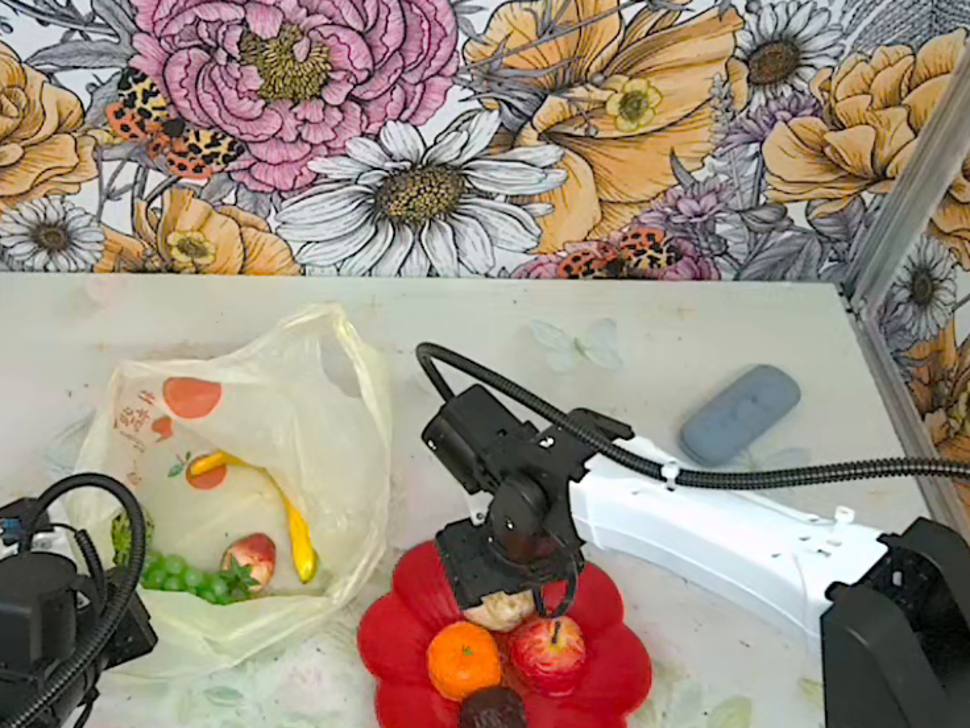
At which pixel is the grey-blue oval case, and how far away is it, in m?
(722, 426), 1.069 m
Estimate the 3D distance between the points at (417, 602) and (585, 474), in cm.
36.8
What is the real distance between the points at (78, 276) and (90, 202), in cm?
11.7
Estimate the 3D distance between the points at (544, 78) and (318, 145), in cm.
25.6
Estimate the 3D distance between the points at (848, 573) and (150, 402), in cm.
66.4
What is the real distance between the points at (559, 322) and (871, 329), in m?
0.409
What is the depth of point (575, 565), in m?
0.813
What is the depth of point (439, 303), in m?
1.242
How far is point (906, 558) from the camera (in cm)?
52.2
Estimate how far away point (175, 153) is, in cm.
113.0
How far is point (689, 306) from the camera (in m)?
1.234
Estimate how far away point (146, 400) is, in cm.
99.0
